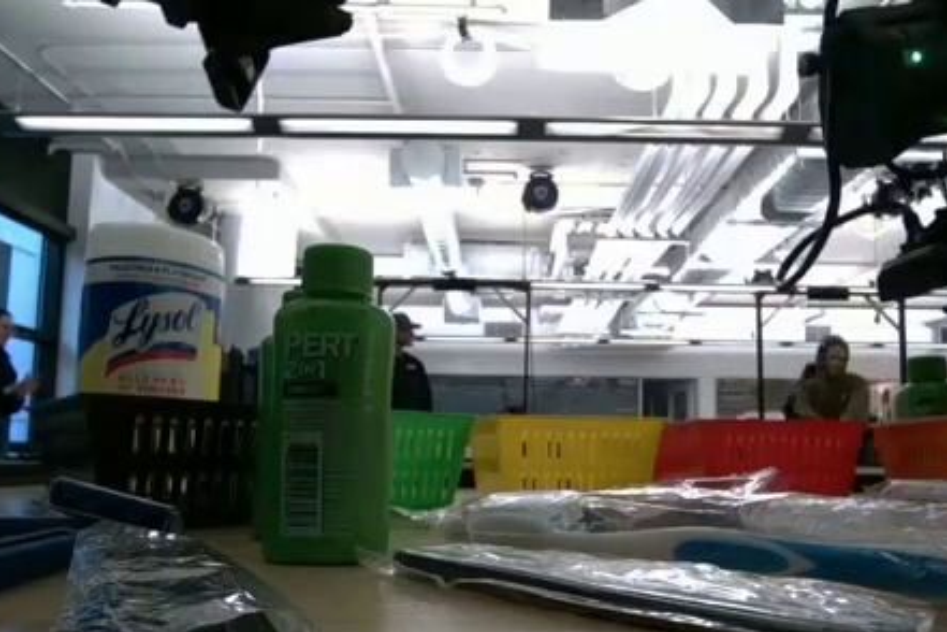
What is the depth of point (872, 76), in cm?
33.6
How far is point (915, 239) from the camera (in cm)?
41.4
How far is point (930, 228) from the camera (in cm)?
40.8
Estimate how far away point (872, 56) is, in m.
0.33
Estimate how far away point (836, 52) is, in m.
0.36
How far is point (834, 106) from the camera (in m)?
0.37
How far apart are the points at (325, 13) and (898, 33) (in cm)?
30.2
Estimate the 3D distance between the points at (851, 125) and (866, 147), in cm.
1.5
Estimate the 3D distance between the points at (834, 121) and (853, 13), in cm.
5.0
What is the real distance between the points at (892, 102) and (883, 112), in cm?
0.6
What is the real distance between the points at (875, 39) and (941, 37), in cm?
3.2
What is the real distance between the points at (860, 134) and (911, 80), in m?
0.03
